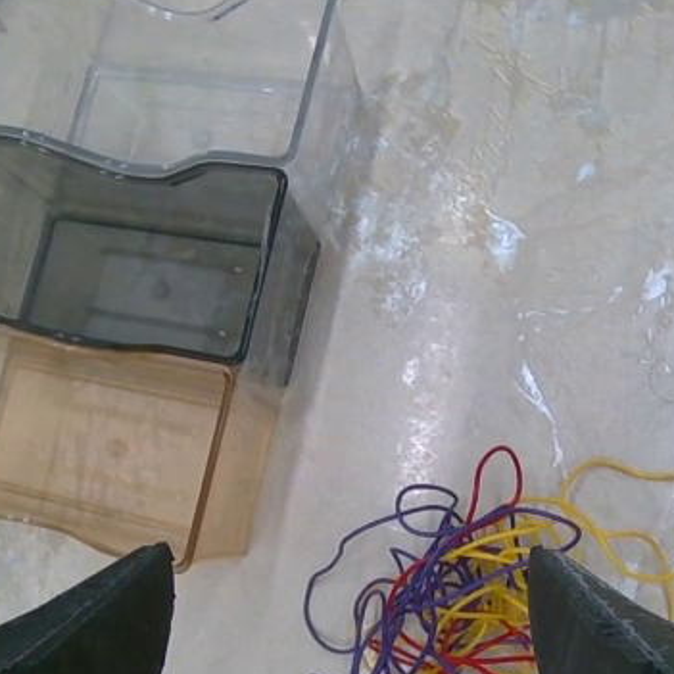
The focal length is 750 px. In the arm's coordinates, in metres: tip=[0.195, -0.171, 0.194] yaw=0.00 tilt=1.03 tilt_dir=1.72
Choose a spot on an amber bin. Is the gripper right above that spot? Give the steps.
Amber bin: at (121, 450)
Spot straight below the gripper: (461, 567)
Error right in the picture ≈ -0.164 m
Error up in the picture ≈ 0.055 m
Picture right, in the arm's axes = (cos(yaw), sin(yaw)) = (cos(0.00), sin(0.00)) = (1.000, 0.000)
Picture up, in the arm's axes = (-sin(yaw), cos(yaw)) = (0.000, 1.000)
Move = error right × picture right + error up × picture up = -0.164 × (1.000, 0.000) + 0.055 × (0.000, 1.000) = (-0.164, 0.055) m
Target = tip + move = (0.195, -0.171) + (-0.164, 0.055) = (0.031, -0.116) m
Length of the move = √((-0.164)² + 0.055²) = 0.173 m
Lined up (within 0.02 m)? 0.173 ≥ 0.02, so no
